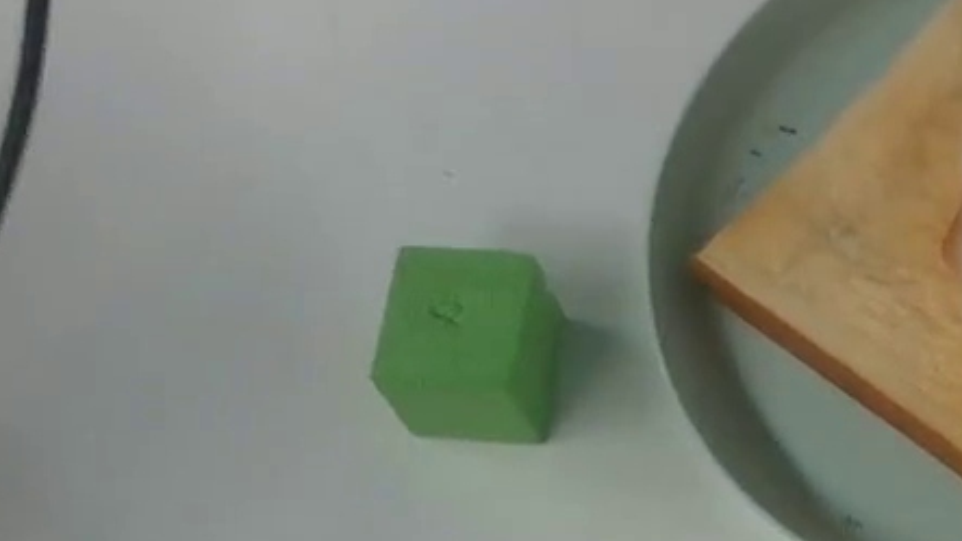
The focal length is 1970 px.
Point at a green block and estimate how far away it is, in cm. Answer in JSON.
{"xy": [467, 340], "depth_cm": 44.9}
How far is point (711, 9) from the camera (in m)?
0.504
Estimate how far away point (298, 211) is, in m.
0.517
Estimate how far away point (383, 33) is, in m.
0.530
